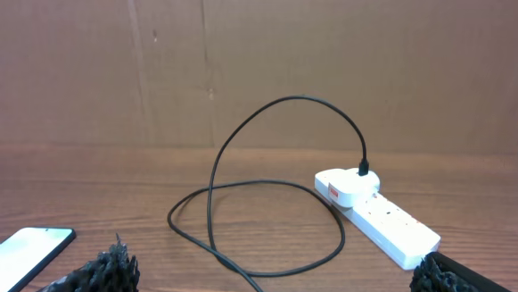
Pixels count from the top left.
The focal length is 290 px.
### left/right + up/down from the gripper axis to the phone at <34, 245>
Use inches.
Go 11.9 in left and 6.6 in down.

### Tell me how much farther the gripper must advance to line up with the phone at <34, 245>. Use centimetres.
Something like 19.8 cm.

